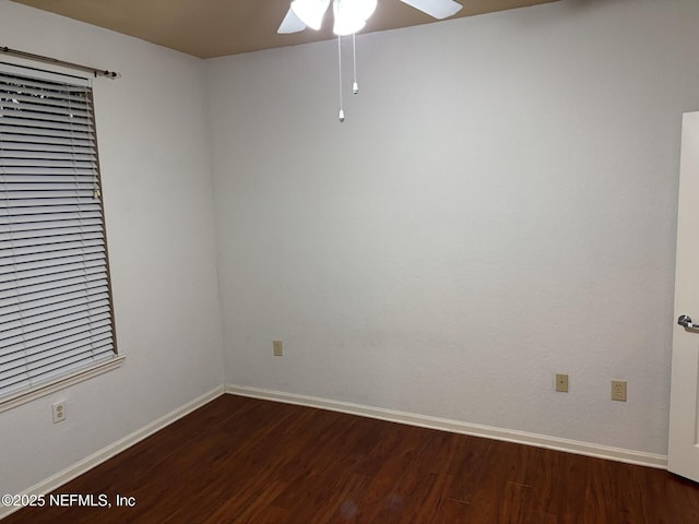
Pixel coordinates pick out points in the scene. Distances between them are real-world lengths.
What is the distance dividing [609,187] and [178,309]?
9.16ft

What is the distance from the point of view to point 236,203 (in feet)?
12.3

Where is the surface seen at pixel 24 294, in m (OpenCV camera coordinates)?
(-1.63, 0.16, 2.59)

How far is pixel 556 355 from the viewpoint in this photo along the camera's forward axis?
116 inches

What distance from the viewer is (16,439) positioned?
8.43 feet

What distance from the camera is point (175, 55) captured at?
11.3ft

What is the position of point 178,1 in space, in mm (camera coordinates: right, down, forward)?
(-839, -1278, 2525)

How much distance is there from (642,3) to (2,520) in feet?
13.2

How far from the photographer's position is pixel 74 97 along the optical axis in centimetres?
280

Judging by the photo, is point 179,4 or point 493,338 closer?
point 179,4

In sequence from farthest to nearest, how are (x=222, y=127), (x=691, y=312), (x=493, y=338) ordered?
1. (x=222, y=127)
2. (x=493, y=338)
3. (x=691, y=312)

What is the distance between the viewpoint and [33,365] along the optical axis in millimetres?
2645

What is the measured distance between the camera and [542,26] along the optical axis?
2768mm

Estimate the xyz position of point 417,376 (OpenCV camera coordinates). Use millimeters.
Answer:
(444, 743, 3348)

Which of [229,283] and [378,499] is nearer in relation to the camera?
[378,499]

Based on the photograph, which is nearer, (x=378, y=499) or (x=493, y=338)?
(x=378, y=499)

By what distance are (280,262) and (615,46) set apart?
7.87ft

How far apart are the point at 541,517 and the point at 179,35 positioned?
3259 mm

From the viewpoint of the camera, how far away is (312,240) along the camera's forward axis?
11.6 feet

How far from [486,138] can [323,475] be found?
2106mm

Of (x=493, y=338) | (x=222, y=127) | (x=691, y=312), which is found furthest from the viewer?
(x=222, y=127)

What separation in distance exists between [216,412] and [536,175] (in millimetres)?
2647

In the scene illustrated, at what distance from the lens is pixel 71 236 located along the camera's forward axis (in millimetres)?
2811
